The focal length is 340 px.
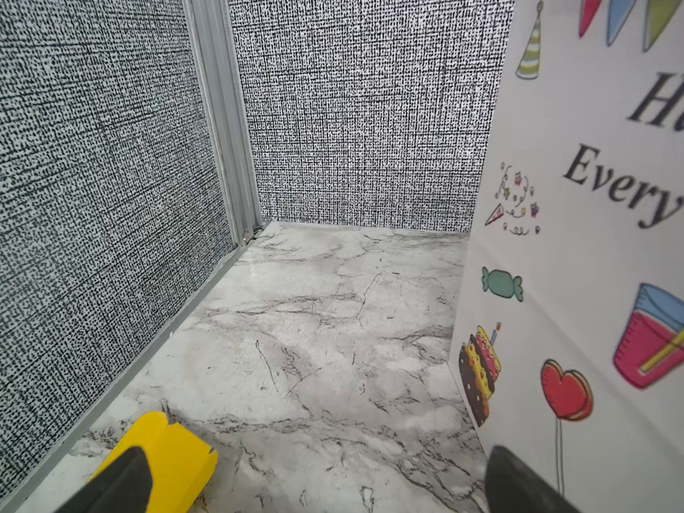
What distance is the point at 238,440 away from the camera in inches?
8.95

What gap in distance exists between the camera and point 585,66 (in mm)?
139

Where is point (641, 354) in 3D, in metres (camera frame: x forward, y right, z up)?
(0.120, 0.097, -0.030)

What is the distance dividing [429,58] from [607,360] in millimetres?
394

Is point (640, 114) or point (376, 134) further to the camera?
point (376, 134)

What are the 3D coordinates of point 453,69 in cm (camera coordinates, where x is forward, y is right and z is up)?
(43.2, 13.0, 20.8)

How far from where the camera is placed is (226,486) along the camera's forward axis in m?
0.202

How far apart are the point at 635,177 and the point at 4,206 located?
36.7 cm

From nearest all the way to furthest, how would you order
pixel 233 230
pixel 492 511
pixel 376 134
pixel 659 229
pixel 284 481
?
pixel 492 511, pixel 659 229, pixel 284 481, pixel 376 134, pixel 233 230

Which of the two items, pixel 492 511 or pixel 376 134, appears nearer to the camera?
pixel 492 511

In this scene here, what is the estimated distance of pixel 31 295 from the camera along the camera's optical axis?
25.8 centimetres

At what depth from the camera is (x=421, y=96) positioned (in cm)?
45.1

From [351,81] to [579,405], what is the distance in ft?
1.378

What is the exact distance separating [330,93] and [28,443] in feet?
1.562

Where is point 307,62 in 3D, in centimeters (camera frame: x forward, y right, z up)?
(45.6, -4.7, 23.7)

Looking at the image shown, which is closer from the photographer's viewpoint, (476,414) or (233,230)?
(476,414)

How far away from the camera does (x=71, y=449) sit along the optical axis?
0.222 metres

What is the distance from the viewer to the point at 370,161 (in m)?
0.500

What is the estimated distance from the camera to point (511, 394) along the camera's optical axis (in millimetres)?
194

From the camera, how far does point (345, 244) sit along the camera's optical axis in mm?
455

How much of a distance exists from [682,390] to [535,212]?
0.084 metres

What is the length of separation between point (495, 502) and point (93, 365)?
1.216 ft

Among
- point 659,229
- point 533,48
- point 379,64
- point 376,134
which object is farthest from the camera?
point 376,134
